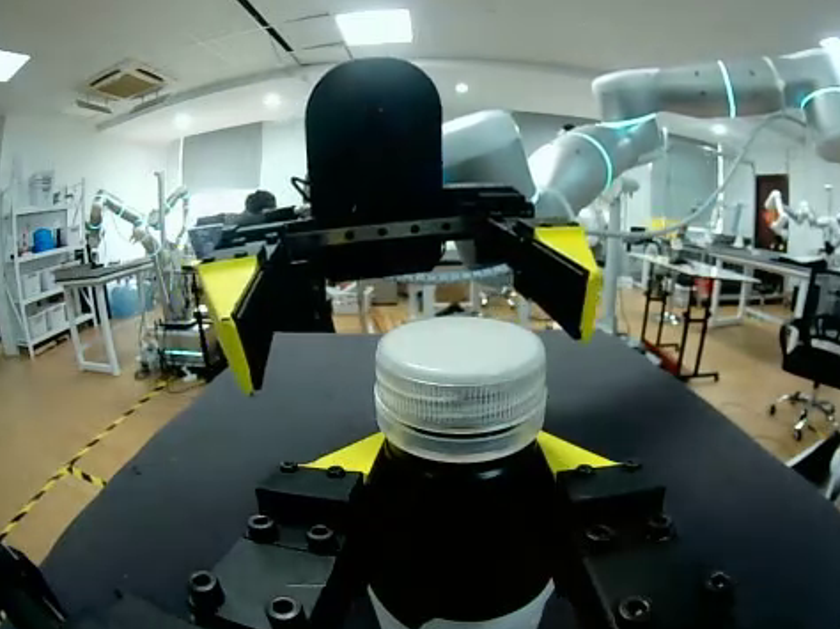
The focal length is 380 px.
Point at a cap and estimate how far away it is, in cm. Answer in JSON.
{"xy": [461, 381], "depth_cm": 7.7}
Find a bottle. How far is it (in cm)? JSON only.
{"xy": [461, 479], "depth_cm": 8.1}
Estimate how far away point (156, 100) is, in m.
2.581
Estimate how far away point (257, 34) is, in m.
2.025
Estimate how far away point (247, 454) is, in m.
0.306
